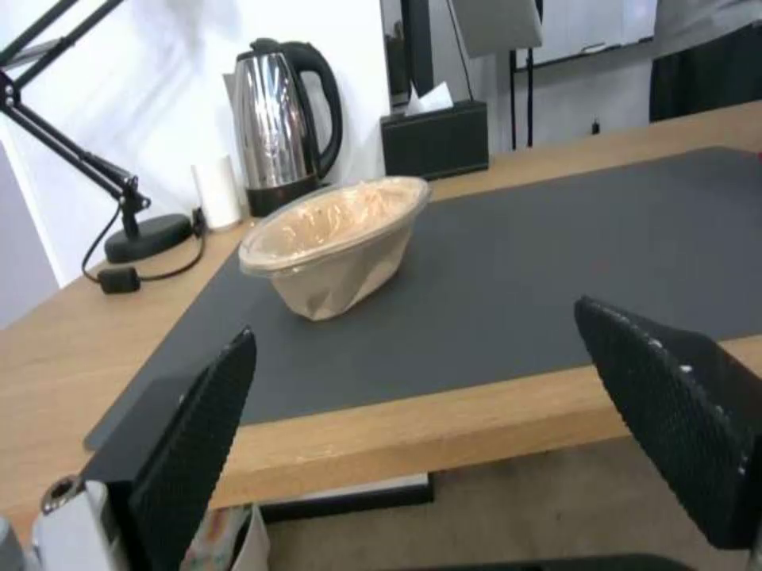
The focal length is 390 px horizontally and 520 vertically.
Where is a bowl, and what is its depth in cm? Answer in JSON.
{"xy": [326, 248], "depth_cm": 30.5}
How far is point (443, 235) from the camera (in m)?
0.50
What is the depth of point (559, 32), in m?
2.50
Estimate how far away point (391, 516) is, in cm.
124.1
